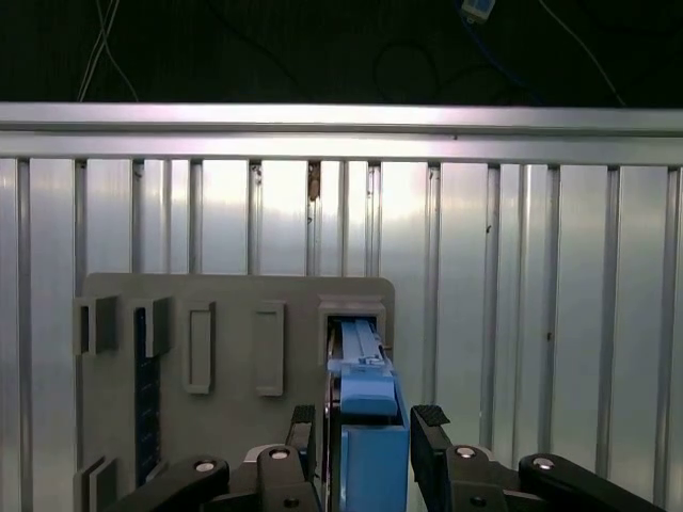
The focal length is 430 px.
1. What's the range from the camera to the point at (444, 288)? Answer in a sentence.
It's roughly 28.1 centimeters from the lens.
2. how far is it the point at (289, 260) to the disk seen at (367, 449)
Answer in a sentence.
It's about 17.2 centimeters.
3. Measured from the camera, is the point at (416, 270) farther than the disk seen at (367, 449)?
Yes
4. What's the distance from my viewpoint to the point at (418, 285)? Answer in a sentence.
It's about 28.1 centimeters away.
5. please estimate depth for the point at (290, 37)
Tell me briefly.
Maybe 106.1 centimeters.
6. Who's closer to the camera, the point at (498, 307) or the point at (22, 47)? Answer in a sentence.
I'd say the point at (498, 307).
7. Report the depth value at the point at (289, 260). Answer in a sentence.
The point at (289, 260) sits about 28.2 centimeters away.
